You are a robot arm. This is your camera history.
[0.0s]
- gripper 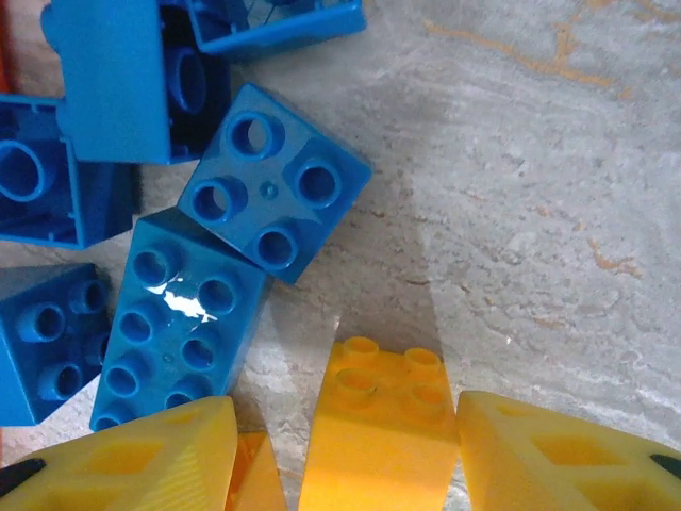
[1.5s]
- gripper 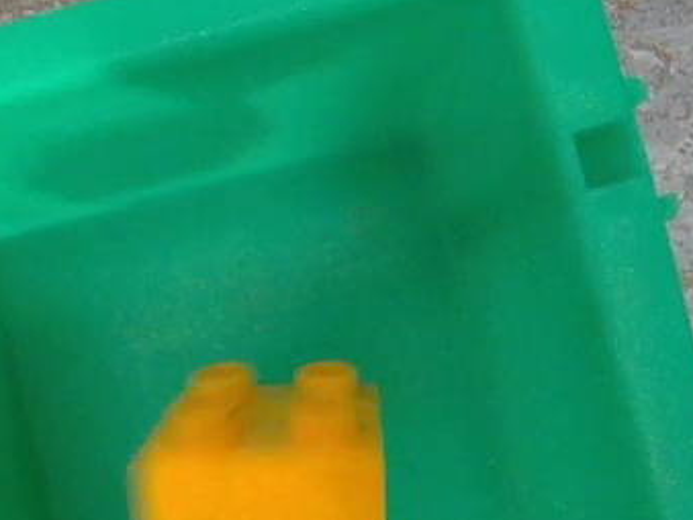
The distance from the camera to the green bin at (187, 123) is 125 mm.
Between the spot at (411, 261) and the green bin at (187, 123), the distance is 64 mm.
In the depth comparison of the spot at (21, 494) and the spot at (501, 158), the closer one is the spot at (501, 158).
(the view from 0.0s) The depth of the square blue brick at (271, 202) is 87 mm.
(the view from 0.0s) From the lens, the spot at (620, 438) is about 68 mm away.
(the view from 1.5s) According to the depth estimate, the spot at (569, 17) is 99 mm from the camera.
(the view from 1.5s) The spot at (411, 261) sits 172 mm from the camera.
